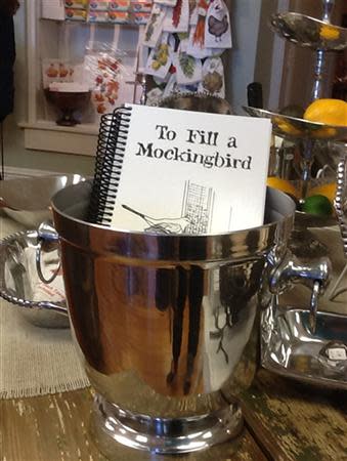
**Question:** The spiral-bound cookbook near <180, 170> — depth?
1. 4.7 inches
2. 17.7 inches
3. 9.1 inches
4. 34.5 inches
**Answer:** 4.

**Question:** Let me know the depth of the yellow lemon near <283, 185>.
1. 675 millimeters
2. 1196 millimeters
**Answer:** 2.

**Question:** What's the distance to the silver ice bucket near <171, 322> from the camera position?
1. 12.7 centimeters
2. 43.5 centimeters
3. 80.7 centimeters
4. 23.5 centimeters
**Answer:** 3.

